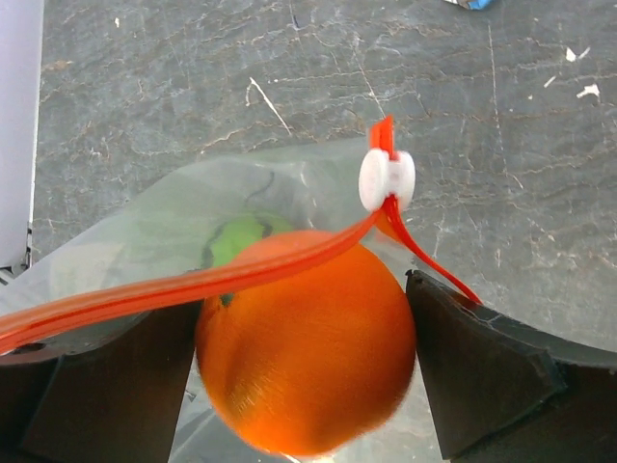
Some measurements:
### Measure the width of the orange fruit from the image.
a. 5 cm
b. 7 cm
b

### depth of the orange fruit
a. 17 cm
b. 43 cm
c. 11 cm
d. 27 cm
c

